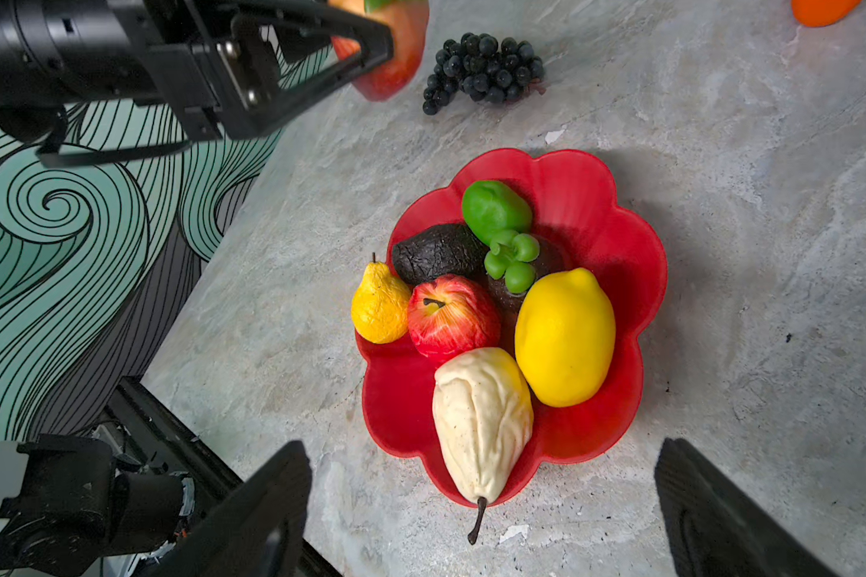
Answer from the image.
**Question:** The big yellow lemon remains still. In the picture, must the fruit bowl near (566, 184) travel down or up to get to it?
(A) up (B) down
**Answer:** B

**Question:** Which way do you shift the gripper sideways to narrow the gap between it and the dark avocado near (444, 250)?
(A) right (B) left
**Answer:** B

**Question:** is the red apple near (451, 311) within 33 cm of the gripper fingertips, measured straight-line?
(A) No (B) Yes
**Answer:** B

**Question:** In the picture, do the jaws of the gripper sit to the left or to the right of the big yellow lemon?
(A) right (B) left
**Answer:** B

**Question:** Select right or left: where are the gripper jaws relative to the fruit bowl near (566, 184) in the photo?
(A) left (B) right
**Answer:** A

